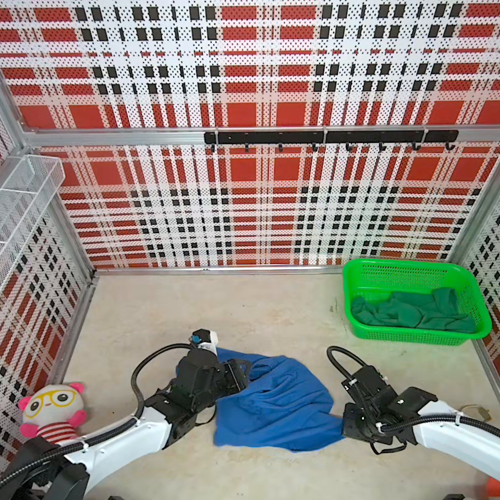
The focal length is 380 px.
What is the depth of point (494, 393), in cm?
98.1
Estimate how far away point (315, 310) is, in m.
1.152
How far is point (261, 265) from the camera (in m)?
1.300
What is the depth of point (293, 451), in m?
0.855
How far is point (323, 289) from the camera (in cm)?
119.3
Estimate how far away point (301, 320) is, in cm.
112.3
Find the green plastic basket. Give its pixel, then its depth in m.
(363, 278), 1.145 m
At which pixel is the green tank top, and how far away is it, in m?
(437, 310), 1.109 m
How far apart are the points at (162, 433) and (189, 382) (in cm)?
9.7
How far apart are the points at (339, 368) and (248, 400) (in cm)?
28.6
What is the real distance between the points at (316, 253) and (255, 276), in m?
0.220
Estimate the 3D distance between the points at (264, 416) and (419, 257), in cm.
73.6
